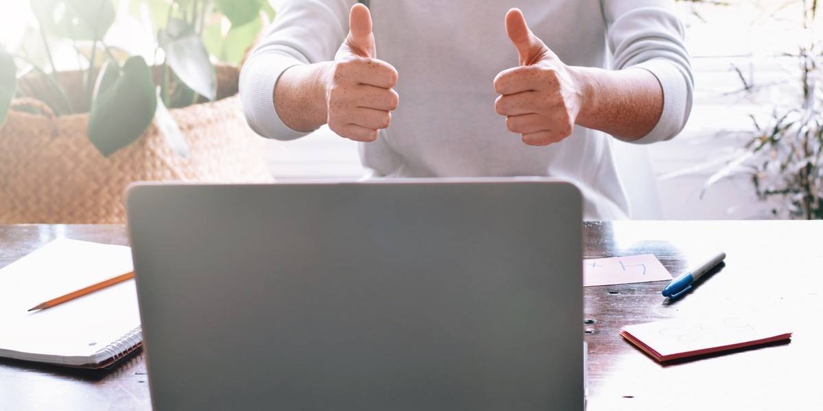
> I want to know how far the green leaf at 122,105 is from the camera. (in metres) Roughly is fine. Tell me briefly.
1.50 metres.
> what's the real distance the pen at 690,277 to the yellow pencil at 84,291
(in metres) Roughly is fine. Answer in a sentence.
I'd say 0.48 metres.
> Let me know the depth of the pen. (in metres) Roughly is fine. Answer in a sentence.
The camera is 0.85 metres from the pen.
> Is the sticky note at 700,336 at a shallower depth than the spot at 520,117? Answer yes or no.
Yes
